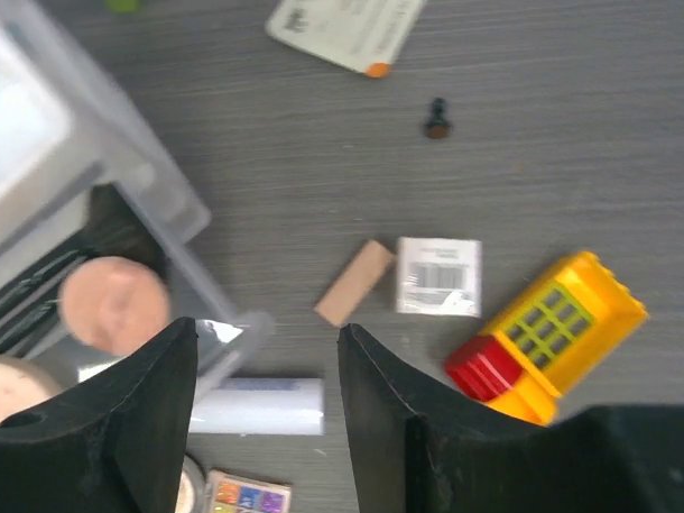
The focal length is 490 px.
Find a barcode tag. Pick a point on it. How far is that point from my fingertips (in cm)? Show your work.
Where the fingertips would meet: at (265, 334), depth ≈ 14.9 cm
Barcode tag: at (437, 263), depth ≈ 35.7 cm
Forward = object depth − fingertip depth = 35.7 − 14.9 = 20.8 cm
Right of the fingertips ≈ 12.3 cm
Down from the fingertips ≈ -2.7 cm
Straight-line distance = √(forward² + right² + down²) = √(20.8² + 12.3² + (-2.7)²) = 24.3 cm
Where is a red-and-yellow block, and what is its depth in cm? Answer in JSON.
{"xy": [573, 314], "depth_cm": 38.3}
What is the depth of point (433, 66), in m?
0.416
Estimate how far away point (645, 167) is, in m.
0.388
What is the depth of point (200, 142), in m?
0.436
